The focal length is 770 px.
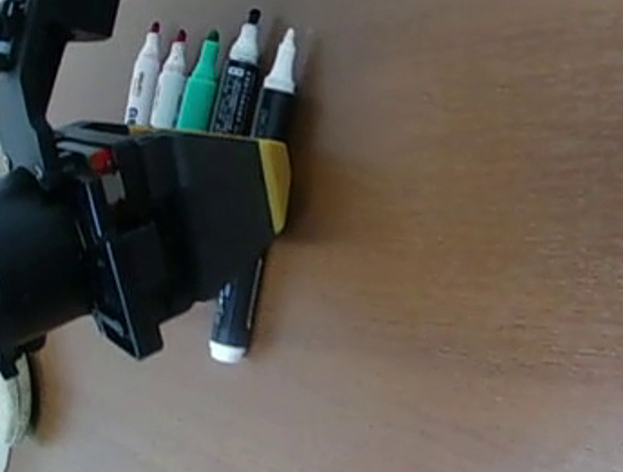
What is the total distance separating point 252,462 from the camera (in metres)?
0.308

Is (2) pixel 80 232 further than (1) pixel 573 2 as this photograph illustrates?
Yes

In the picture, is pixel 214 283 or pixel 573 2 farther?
pixel 214 283

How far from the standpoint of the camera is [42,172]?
0.234 meters

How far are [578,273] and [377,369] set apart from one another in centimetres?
8.4

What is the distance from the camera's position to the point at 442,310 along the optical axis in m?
0.238

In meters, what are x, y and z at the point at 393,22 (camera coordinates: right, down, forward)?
(0.029, -0.078, 0.271)

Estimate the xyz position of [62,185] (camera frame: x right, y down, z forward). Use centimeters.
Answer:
(-8.1, -1.6, 23.9)

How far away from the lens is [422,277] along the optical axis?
0.806ft

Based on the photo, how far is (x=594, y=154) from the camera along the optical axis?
0.199 m

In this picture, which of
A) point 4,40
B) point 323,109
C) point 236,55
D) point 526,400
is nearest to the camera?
point 526,400

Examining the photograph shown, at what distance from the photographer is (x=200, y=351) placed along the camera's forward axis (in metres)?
0.350

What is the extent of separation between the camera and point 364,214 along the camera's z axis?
271 millimetres

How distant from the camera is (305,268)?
294 mm

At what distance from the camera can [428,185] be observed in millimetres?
249

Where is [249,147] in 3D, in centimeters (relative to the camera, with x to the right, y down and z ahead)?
(-2.2, -3.1, 27.0)

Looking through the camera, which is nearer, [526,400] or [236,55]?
[526,400]

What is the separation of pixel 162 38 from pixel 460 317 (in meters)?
0.277

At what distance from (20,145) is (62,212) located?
2.8 centimetres

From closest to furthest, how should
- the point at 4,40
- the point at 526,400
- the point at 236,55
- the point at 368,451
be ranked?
1. the point at 526,400
2. the point at 4,40
3. the point at 368,451
4. the point at 236,55

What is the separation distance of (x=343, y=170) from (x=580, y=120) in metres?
0.102

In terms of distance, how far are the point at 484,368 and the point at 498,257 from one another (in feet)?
0.109

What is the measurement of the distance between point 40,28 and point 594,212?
17.6 cm
